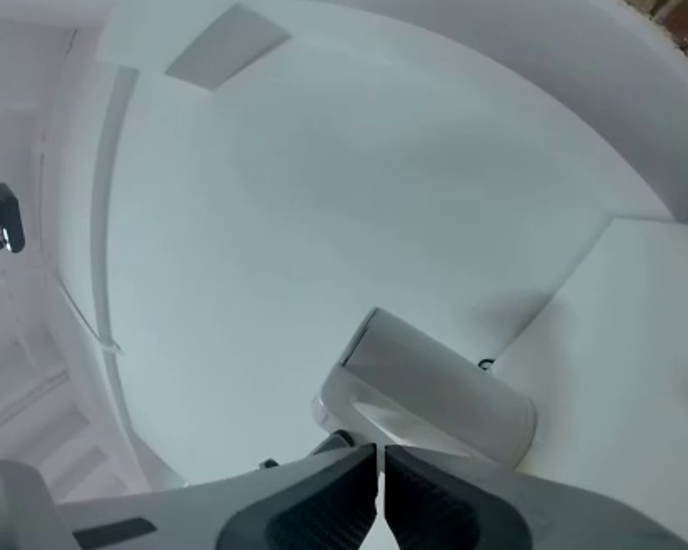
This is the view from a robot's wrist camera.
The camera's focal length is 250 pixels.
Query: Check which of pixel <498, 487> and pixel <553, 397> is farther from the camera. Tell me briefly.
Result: Pixel <553, 397>, by depth.
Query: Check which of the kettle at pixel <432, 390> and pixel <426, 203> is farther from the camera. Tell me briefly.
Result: Pixel <426, 203>, by depth.
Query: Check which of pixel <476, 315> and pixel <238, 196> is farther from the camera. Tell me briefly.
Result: Pixel <238, 196>, by depth.
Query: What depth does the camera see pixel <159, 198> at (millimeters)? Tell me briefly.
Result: Estimated at 662 millimeters.
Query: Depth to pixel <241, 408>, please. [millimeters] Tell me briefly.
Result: Approximately 727 millimeters.
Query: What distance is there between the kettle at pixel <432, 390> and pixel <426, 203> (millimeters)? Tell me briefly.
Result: Approximately 305 millimeters.
